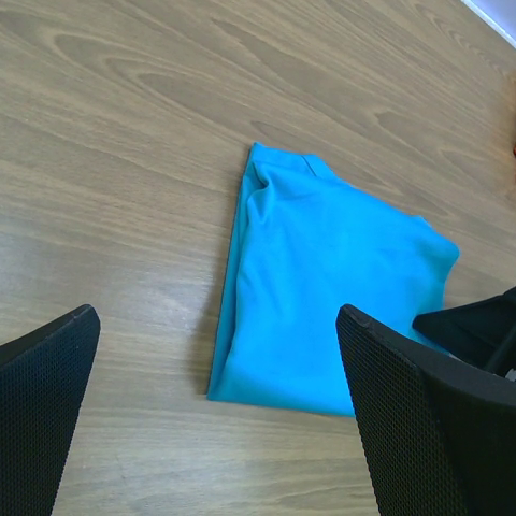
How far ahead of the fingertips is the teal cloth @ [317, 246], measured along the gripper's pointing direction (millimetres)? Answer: roughly 149 mm
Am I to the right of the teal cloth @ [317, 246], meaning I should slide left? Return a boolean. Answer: false
